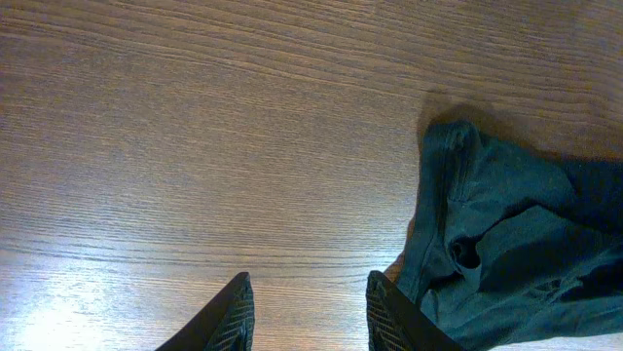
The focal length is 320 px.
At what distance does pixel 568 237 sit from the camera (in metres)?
0.282

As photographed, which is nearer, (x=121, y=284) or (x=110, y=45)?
(x=110, y=45)

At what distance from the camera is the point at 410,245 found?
0.280 metres

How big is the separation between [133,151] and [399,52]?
20.8cm

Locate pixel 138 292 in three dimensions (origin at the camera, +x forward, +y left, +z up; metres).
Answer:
(0.265, 0.147, -0.099)

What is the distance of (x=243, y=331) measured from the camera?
82 mm

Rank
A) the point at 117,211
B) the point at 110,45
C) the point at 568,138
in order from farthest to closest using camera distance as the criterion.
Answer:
the point at 568,138 > the point at 117,211 > the point at 110,45

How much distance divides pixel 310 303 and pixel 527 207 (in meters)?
0.210

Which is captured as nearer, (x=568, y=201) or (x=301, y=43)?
(x=301, y=43)

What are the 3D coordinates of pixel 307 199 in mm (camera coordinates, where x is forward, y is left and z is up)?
(257, 5, -19)

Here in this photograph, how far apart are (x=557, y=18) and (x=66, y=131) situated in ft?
1.215

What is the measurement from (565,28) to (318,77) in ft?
0.636

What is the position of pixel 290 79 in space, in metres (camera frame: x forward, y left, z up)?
(0.228, 0.016, 0.070)

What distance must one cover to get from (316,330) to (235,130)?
199 millimetres

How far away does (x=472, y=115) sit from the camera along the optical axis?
25.2cm

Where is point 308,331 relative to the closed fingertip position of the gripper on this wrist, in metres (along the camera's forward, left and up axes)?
(0.201, 0.003, -0.112)

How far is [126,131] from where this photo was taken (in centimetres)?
22.6

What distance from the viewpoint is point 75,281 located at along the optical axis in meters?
0.255

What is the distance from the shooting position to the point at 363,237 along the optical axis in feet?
0.897

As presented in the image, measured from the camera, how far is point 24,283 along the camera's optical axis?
0.251 metres

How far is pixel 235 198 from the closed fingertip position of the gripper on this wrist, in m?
0.167

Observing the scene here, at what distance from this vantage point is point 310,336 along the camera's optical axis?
0.299 meters

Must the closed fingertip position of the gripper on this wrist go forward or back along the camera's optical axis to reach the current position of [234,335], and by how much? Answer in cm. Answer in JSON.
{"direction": "back", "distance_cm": 2.2}

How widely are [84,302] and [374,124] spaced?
28.1cm

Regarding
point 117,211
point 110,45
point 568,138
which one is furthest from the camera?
point 568,138

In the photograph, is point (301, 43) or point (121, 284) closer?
point (301, 43)

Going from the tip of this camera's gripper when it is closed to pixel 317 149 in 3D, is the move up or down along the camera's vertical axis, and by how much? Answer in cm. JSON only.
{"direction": "up", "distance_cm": 5.4}
